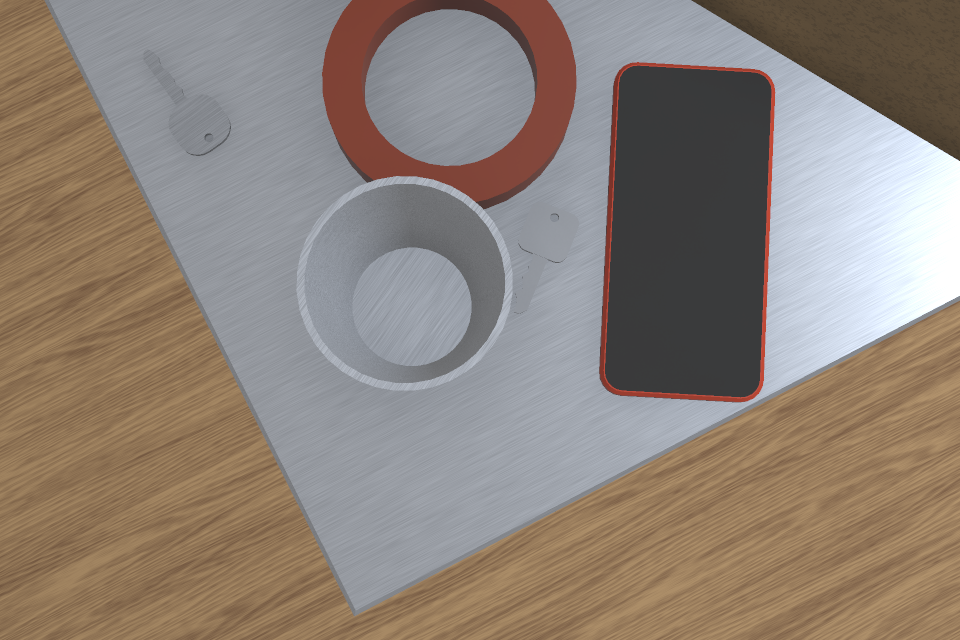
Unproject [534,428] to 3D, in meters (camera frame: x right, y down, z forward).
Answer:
(0.024, 0.047, 0.706)

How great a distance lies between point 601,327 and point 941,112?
0.557 ft

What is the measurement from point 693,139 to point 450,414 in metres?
0.161

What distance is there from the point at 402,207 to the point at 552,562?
0.820m

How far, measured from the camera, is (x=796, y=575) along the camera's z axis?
1.426 metres

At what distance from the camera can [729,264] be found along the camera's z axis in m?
0.705

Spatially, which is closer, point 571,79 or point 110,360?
point 571,79

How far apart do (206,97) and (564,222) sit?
6.62 inches

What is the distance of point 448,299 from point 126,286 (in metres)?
0.797

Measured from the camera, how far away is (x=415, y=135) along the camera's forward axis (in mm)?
718

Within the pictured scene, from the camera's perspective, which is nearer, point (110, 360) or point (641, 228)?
point (641, 228)

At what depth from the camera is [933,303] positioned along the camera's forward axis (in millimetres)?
713

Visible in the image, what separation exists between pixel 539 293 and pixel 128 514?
2.657ft

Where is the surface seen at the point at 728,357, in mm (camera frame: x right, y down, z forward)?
(108, 16, 701)

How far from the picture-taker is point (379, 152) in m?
0.693

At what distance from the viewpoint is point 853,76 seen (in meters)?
0.698

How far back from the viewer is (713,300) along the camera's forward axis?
27.71 inches

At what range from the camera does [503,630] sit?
1418 mm

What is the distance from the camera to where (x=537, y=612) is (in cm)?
142.0

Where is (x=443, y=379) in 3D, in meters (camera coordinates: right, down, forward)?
(-0.014, 0.023, 0.616)
